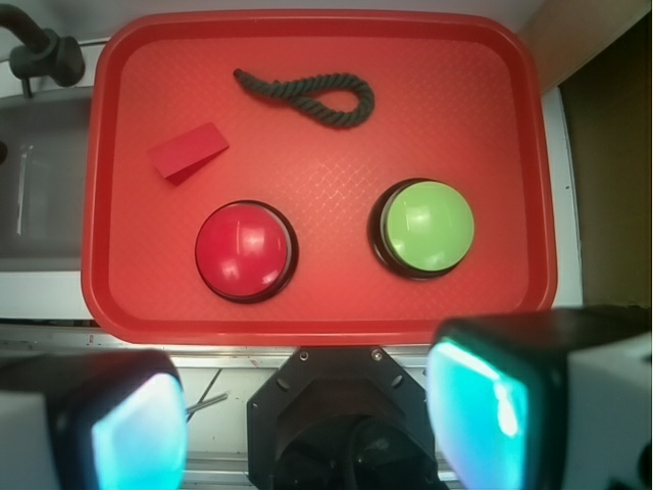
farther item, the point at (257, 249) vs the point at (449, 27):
The point at (449, 27).
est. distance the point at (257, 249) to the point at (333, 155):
11 centimetres.
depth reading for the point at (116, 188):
30 centimetres.
